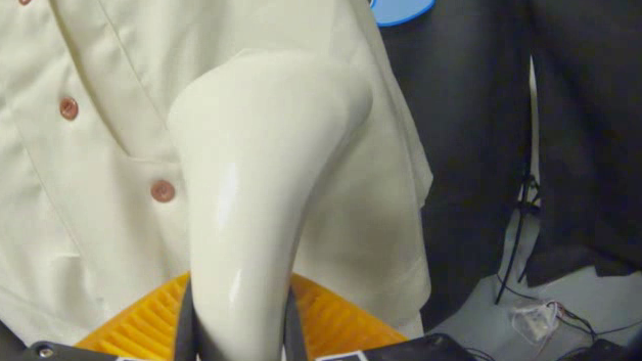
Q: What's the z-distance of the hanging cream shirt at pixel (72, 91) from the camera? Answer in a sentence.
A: Relative to the camera, the hanging cream shirt at pixel (72, 91) sits at a depth of 5.9 inches.
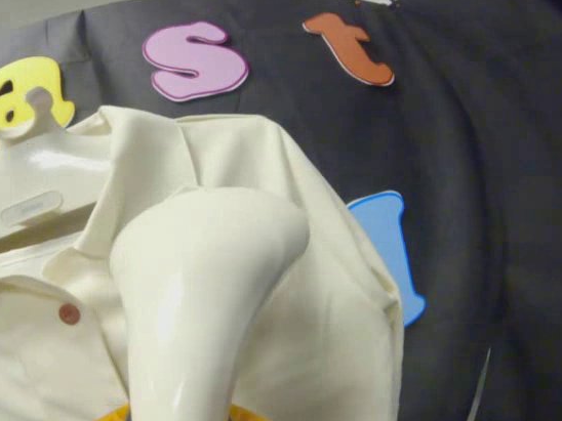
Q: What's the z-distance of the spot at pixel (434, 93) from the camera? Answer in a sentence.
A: Relative to the camera, the spot at pixel (434, 93) sits at a depth of 31.1 inches.
